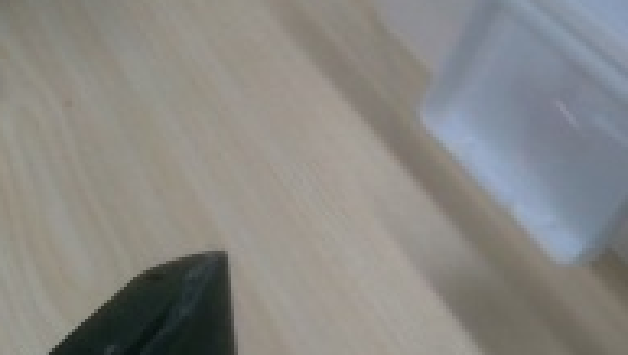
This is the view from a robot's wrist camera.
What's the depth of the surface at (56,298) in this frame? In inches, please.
Its depth is about 10.2 inches.
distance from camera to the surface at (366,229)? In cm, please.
Maybe 24.9 centimetres.
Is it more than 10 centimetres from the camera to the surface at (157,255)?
Yes
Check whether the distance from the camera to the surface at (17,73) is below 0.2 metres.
No
